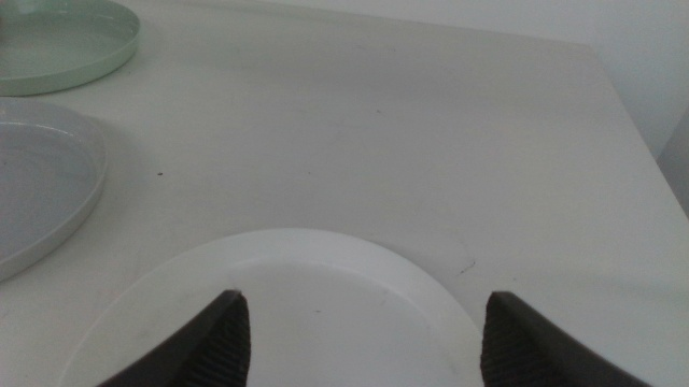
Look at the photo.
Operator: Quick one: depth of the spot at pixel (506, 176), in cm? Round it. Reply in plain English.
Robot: The spot at pixel (506, 176) has a depth from the camera of 37 centimeters.
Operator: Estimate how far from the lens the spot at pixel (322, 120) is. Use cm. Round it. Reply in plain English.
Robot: From the lens, the spot at pixel (322, 120) is about 41 centimeters away.
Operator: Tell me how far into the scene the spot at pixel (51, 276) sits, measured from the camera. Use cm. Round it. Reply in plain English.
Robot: The camera is separated from the spot at pixel (51, 276) by 26 centimeters.
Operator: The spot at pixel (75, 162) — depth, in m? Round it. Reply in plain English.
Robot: From where the picture was taken, the spot at pixel (75, 162) is about 0.33 meters away.
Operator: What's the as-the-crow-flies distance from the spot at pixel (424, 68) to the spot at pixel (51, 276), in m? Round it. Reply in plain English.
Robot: A straight line from the spot at pixel (424, 68) to the spot at pixel (51, 276) would be 0.38 meters long.
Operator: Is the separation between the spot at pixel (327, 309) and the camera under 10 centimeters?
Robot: No.
